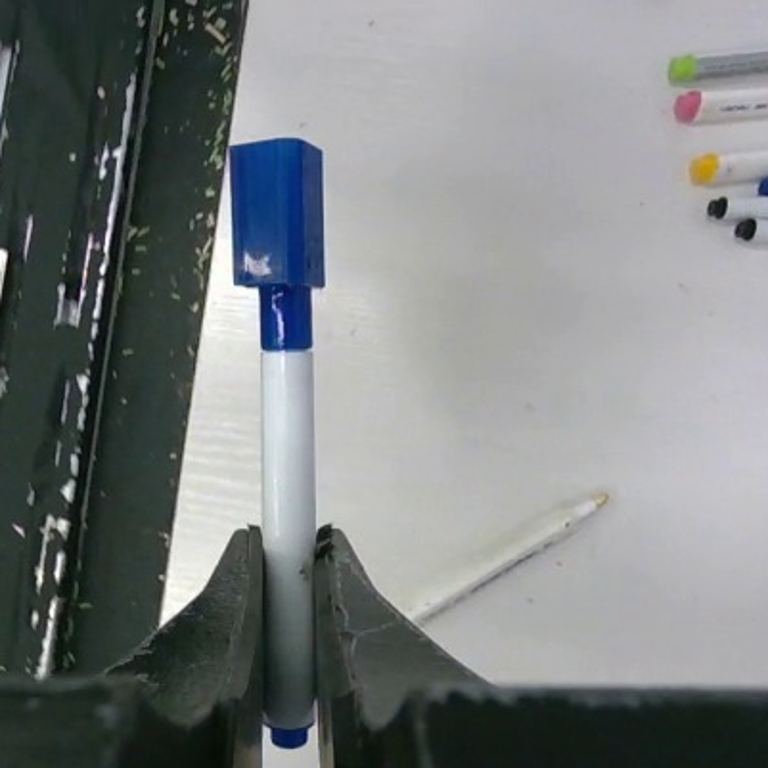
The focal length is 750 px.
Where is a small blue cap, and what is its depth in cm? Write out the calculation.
Location: (274, 173)
Edge pixels: (275, 140), (279, 284)
Span in the image = √((279 - 275)² + (284 - 140)²) = 144 px
Actual span ≈ 2.2 cm
Depth = focal length · actual span / span in the image = 750 · 2.2 / 144 = 11.5 cm
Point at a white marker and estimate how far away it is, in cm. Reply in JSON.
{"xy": [542, 533], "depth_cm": 32.1}
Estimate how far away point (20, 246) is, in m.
0.346
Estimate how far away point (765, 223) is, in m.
0.325
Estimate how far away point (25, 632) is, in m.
0.334
